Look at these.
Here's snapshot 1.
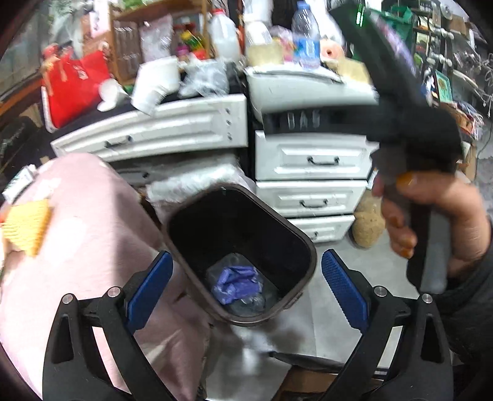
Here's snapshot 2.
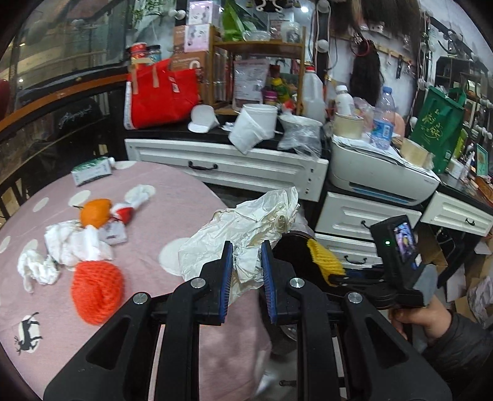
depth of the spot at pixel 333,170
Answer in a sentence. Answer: Along the camera's viewing axis, the spot at pixel 333,170 is 20.3 in out.
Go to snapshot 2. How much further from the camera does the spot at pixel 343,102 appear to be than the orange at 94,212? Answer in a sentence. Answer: The depth of the spot at pixel 343,102 minus the depth of the orange at 94,212 comes out to 9.2 in.
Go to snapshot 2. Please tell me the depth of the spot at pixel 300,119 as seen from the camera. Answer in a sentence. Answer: The camera sees the spot at pixel 300,119 at a depth of 20.2 in.
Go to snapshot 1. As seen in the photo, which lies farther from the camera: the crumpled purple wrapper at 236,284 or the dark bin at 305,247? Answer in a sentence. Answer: Of the crumpled purple wrapper at 236,284 and the dark bin at 305,247, the more distant from the viewpoint is the crumpled purple wrapper.
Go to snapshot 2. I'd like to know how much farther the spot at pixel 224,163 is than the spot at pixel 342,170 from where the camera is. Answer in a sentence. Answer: The offset in depth of the spot at pixel 224,163 relative to the spot at pixel 342,170 is 4.0 in.
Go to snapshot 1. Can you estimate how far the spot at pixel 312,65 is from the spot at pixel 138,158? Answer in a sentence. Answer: A string stretched from the spot at pixel 138,158 to the spot at pixel 312,65 would measure 29.8 in.
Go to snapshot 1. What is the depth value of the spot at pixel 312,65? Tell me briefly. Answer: The depth of the spot at pixel 312,65 is 13.9 in.
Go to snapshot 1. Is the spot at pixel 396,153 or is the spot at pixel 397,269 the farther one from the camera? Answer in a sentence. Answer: Of the pair the spot at pixel 396,153 and the spot at pixel 397,269, the one farther out is the spot at pixel 397,269.
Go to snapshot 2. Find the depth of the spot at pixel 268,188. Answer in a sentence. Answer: From the lens, the spot at pixel 268,188 is about 23.7 in away.
